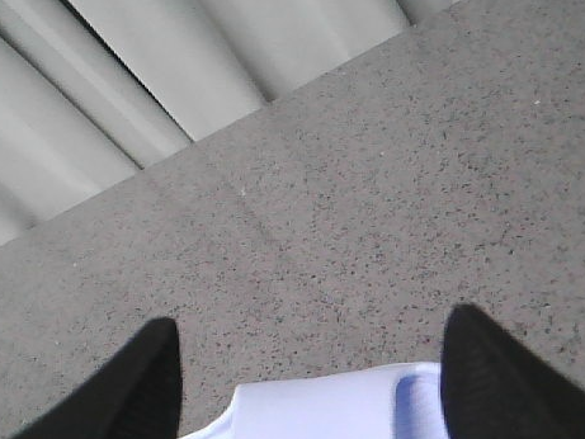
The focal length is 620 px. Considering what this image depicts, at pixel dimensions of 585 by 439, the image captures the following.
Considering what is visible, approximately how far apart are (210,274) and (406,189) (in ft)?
0.56

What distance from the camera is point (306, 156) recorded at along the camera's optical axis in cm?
54.0

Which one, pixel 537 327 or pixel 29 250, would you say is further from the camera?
pixel 29 250

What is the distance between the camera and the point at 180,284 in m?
0.51

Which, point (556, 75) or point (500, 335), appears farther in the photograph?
point (556, 75)

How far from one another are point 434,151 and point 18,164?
51.4 centimetres

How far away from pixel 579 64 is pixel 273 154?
268 millimetres

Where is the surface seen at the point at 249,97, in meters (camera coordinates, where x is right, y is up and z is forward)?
(-0.046, 0.130, 0.655)

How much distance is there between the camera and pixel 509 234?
0.36 meters

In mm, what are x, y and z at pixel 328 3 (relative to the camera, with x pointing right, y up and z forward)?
(34, 206, 583)

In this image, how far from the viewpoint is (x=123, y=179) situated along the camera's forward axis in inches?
28.63

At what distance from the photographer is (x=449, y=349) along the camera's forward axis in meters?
0.11

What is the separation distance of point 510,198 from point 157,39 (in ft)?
1.29

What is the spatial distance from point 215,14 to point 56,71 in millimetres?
180

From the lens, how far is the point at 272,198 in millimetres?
524

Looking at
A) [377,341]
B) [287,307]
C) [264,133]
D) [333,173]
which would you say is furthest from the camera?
[264,133]

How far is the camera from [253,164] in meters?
0.58

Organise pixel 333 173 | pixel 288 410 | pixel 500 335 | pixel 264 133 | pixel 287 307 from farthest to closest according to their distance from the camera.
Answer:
pixel 264 133 → pixel 333 173 → pixel 287 307 → pixel 288 410 → pixel 500 335

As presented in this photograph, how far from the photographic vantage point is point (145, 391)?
92 millimetres

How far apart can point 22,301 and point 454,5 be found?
0.52 m

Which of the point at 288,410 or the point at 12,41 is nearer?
the point at 288,410

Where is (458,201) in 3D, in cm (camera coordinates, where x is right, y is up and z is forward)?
(10.7, 1.2, 39.8)

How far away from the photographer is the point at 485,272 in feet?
1.14
